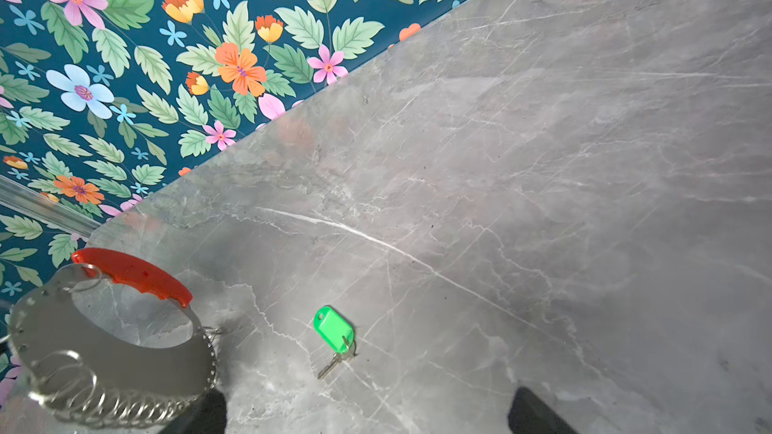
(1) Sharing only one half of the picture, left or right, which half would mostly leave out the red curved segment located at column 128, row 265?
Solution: right
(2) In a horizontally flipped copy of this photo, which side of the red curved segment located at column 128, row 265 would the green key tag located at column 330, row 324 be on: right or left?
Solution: left
